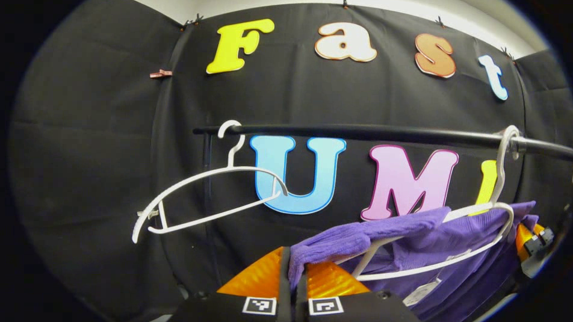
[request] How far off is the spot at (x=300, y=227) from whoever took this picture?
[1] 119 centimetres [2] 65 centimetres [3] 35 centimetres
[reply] 2
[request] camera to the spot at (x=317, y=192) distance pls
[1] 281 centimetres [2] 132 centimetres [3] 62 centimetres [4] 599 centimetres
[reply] 3
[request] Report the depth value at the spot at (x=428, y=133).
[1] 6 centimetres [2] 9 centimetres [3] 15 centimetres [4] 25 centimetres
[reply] 3
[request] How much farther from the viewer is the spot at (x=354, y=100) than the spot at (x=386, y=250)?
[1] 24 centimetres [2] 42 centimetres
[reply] 2
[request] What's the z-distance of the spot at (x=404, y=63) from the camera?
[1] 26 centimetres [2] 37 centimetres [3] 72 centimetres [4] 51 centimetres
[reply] 4
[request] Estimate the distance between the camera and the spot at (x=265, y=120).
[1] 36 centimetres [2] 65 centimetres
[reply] 2
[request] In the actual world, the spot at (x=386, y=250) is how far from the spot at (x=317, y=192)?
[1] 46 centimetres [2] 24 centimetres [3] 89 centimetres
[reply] 1
